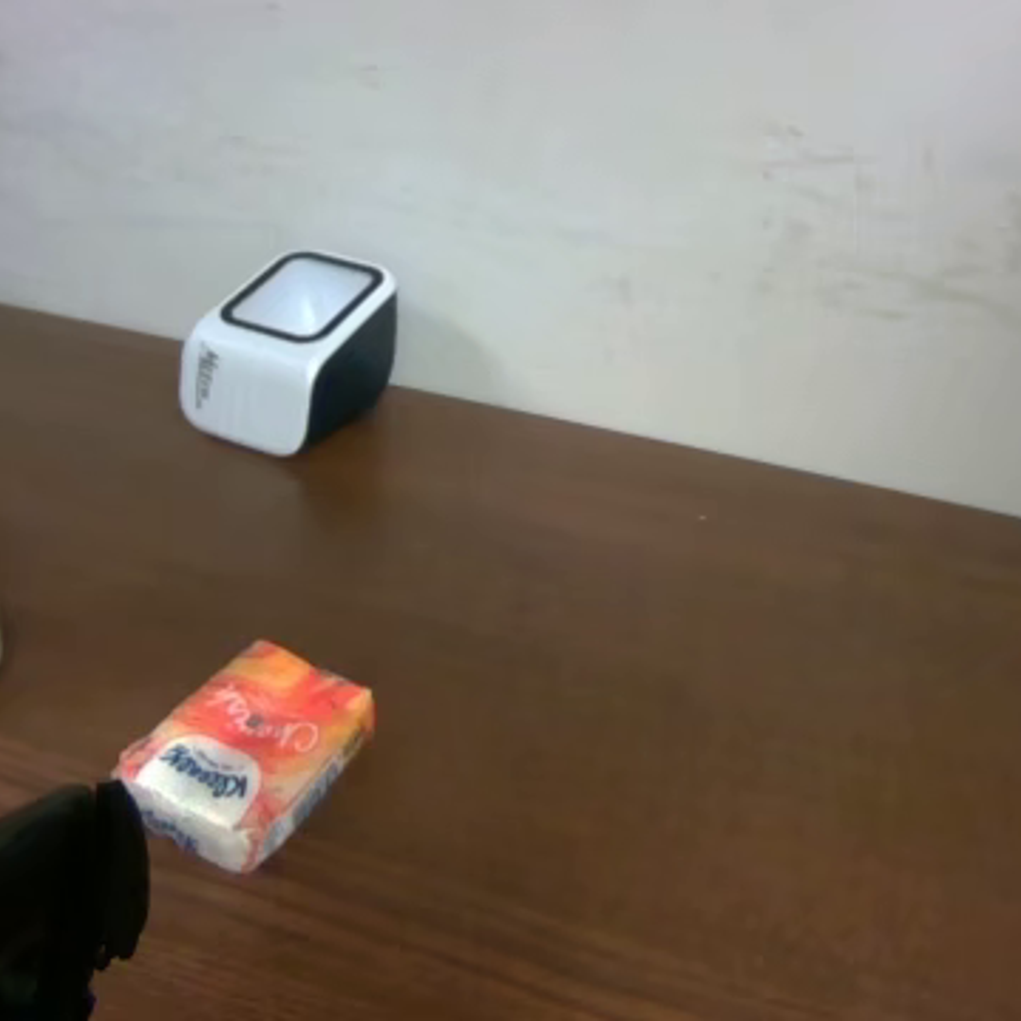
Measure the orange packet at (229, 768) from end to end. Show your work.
True size ≈ 7.5 cm
Endpoints: (164, 834), (327, 672)
Apparent size = sqrt((327 - 164)^2 + (834 - 672)^2) = 230 px
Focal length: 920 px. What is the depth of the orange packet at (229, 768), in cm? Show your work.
Depth = focal length * true size / apparent size = 920 * 7.5 / 230 = 30.0 cm
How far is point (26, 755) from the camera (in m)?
0.318
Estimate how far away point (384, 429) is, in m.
0.593
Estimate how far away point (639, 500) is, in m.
0.558
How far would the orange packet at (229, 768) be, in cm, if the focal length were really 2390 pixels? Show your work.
Depth = focal length * true size / apparent size = 2390 * 7.5 / 230 = 77.9 cm
